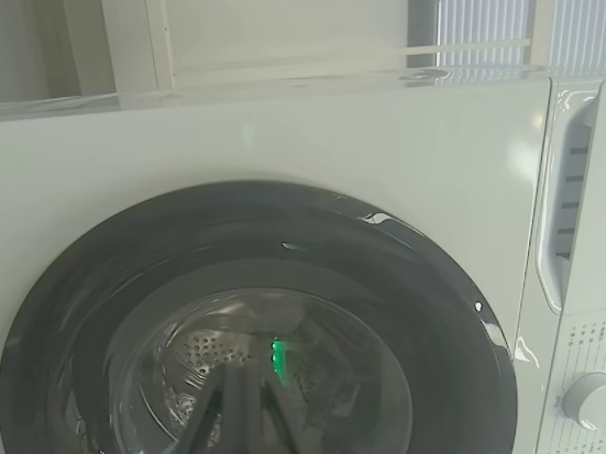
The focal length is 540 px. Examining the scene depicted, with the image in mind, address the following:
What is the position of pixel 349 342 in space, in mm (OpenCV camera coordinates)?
(43, 107, 495)

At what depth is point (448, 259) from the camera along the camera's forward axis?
18.17 inches

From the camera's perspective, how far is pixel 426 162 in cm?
45.1

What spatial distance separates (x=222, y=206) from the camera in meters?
0.43

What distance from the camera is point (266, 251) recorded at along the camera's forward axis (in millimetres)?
434

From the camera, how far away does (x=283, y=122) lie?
0.44 m

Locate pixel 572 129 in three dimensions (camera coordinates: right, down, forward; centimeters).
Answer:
(21.2, -7.5, 46.3)

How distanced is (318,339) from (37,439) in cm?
27.3

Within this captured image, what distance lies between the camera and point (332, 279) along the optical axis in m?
0.44

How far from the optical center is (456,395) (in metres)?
0.47

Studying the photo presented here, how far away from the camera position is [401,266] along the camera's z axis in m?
0.44

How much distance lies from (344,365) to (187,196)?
0.701 ft

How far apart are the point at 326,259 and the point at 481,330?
0.484 feet

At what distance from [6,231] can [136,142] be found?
0.443ft

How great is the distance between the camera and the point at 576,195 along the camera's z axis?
477mm

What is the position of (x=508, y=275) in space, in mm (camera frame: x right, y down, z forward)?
(178, 43, 484)

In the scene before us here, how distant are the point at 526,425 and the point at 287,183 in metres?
0.34

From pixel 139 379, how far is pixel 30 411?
0.10 m

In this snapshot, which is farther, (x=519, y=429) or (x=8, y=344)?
(x=519, y=429)
